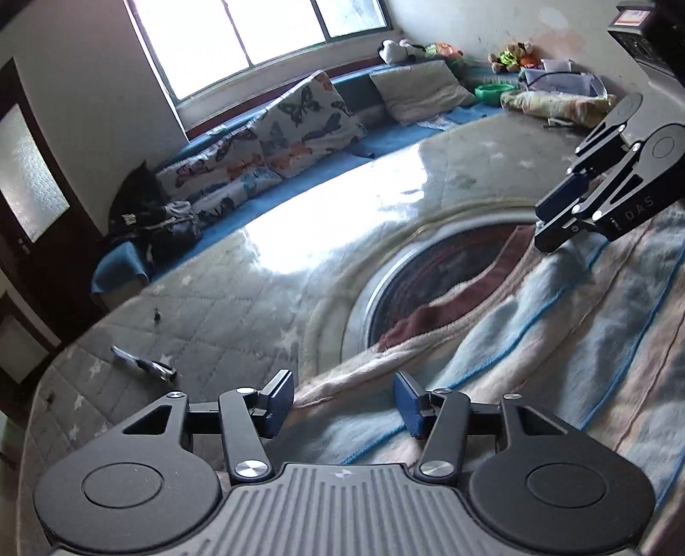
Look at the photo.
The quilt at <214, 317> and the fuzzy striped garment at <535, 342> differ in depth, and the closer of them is the fuzzy striped garment.
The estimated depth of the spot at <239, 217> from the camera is 1.34 m.
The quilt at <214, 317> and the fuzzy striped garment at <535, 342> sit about 0.27 m from each other.
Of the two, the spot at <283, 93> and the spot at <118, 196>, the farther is the spot at <283, 93>.
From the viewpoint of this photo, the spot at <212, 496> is 0.05 m away.
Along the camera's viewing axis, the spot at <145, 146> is 1.44 m out.
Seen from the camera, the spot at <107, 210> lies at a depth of 1.50 m.
